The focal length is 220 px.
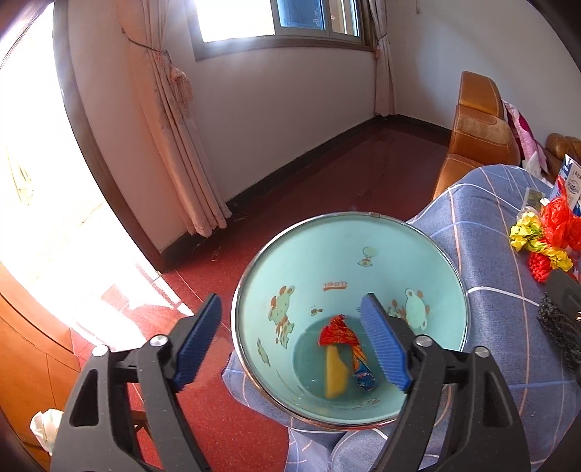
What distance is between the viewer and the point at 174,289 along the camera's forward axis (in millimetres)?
937

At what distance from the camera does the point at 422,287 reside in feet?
0.783

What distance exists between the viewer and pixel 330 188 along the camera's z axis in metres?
1.379

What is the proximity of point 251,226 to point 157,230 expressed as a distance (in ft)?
1.627

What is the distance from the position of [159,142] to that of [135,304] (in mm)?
775

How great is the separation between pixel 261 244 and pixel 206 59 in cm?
93.2

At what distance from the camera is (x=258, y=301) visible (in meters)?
0.225

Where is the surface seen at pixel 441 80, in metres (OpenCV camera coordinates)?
(1.578, -1.663, 1.501)

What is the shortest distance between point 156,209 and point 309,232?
859 mm

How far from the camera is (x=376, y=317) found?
0.300ft

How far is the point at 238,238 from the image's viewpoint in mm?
1134

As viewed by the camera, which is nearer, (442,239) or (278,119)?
(442,239)

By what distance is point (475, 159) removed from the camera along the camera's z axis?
2.497ft

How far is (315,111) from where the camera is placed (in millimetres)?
1378

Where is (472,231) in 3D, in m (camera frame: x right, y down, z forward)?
(0.211, -0.008, 0.197)

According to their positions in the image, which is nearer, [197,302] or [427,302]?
[427,302]

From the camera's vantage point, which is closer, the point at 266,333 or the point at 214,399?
the point at 266,333

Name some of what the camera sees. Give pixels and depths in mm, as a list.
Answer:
- yellow sponge (335, 374): 305 mm
- orange-blue wrapper (362, 369): 305 mm
- red wrapper (338, 331): 349 mm
- light-blue cartoon-printed bin (429, 291): 227 mm
